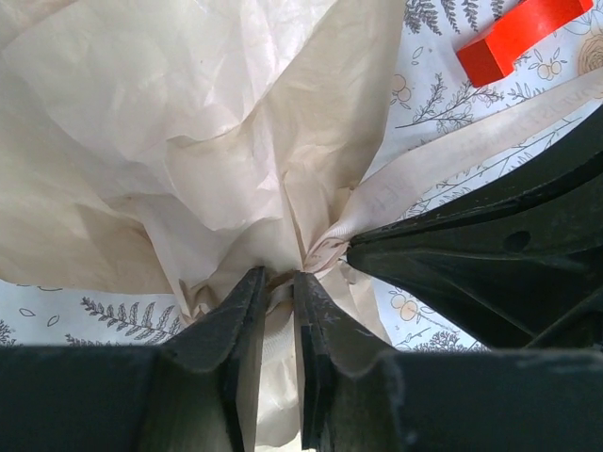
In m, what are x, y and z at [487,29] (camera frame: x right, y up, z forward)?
(0.110, 0.117, 0.243)

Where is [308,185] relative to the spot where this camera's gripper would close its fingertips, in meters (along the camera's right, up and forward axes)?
(0.010, 0.038, 0.027)

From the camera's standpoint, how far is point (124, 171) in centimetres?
12.1

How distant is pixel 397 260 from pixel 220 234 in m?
0.075

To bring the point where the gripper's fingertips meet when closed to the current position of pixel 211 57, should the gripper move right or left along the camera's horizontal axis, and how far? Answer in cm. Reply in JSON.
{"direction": "left", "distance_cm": 1.9}

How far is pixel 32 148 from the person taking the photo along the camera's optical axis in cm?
17.5

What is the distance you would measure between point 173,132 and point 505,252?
0.344ft

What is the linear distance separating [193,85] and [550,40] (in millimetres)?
253

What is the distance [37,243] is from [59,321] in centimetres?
4.1

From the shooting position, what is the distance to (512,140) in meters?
0.256

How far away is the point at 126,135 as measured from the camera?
0.372ft

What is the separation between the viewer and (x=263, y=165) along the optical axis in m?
0.131

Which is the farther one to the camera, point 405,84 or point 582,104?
point 582,104

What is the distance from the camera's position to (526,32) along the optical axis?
0.240 m

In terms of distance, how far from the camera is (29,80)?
107mm

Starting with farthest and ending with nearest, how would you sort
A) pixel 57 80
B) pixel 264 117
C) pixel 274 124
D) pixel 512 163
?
pixel 512 163 > pixel 274 124 > pixel 264 117 > pixel 57 80

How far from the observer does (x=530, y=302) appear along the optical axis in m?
0.142

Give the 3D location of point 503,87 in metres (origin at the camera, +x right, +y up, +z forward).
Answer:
(0.125, 0.086, 0.255)

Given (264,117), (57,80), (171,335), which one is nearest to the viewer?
(57,80)

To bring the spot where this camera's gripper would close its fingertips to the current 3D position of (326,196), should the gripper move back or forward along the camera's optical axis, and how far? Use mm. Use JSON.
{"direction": "forward", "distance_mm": 34}

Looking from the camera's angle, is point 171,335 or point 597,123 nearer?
point 597,123

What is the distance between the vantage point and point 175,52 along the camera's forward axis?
0.357ft

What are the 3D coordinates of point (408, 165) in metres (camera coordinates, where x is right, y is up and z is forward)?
(0.059, 0.034, 0.226)

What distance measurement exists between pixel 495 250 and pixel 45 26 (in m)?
0.142

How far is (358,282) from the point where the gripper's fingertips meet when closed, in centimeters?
5.6

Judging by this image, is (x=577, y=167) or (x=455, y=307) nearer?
(x=577, y=167)
